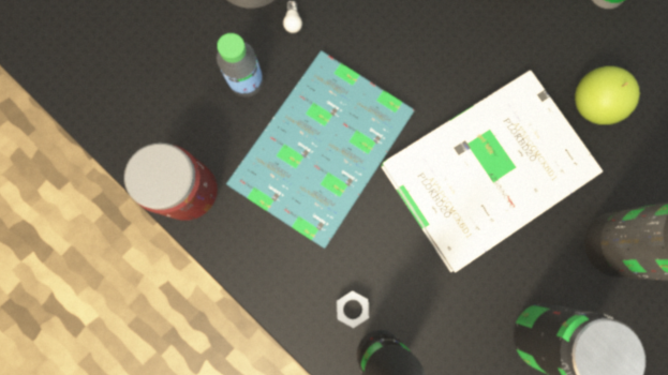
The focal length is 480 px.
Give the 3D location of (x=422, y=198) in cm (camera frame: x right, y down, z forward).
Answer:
(11.5, 1.4, 62.2)

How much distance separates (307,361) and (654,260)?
1.374 feet

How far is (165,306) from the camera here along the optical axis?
1.251 m

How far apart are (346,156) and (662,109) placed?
46.3 centimetres

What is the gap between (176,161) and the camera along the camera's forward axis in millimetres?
529

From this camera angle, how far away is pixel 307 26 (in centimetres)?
67.9

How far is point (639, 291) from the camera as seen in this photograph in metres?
0.629

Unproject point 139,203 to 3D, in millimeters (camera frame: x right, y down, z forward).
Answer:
(-206, 16, 523)

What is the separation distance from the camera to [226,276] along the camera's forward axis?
0.624 m

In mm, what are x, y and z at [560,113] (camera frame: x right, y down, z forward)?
(309, -102, 643)

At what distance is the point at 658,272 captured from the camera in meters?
0.516

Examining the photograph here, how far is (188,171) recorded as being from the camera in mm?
528

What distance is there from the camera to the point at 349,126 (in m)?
0.641

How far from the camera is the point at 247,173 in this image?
2.064 feet

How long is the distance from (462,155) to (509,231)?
4.59 inches

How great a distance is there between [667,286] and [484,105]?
34.9 centimetres
